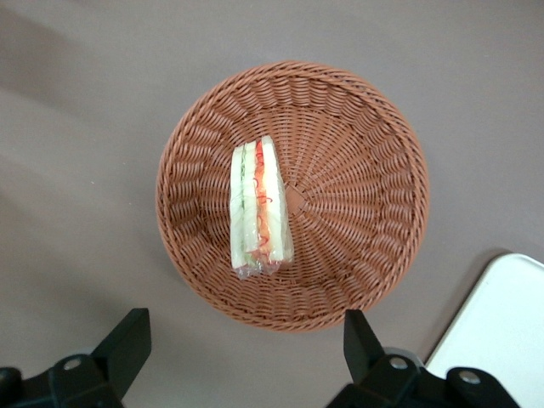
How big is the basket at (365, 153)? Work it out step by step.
Actual span ≈ 29.1 cm
Edge pixels: (156, 197), (428, 197)
Span in pixels = 428 - 156 = 272 px
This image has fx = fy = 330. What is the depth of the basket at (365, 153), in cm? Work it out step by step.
Distance from the camera = focal length · actual span / span in pixels = 330 · 29.1 / 272 = 35.3 cm
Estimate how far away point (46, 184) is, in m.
0.414
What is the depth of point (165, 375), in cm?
44.8
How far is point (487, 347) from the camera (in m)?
0.427
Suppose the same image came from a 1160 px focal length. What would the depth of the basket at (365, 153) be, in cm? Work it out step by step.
Distance from the camera = focal length · actual span / span in pixels = 1160 · 29.1 / 272 = 124.1 cm
